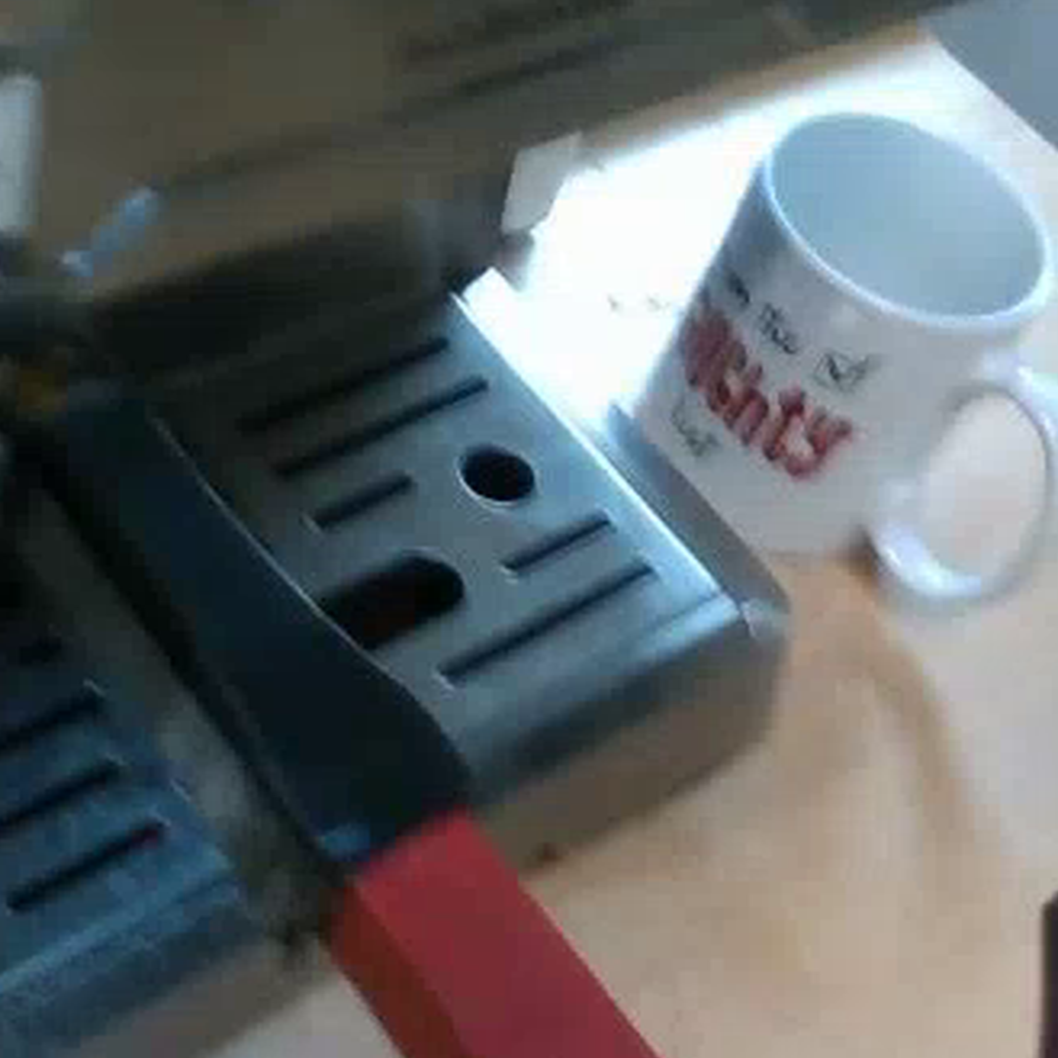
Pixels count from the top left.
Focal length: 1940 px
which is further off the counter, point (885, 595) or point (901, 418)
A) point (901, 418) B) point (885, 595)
A

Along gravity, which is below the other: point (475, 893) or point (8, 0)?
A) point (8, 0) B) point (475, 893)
B

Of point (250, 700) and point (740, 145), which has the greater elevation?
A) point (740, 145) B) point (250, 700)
B

